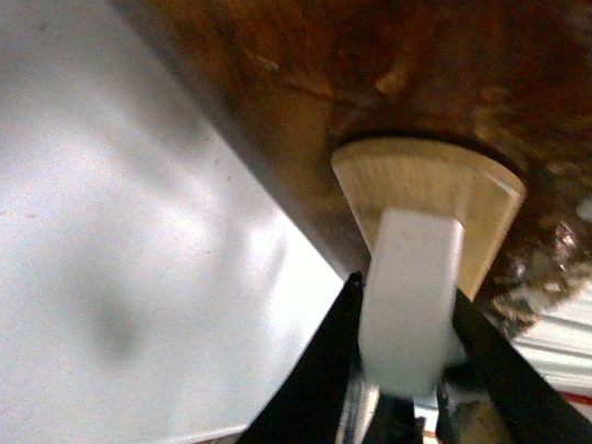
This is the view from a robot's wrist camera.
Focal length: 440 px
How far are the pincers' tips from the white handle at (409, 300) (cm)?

I'd put it at 2.9 cm.

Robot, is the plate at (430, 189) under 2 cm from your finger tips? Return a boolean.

False

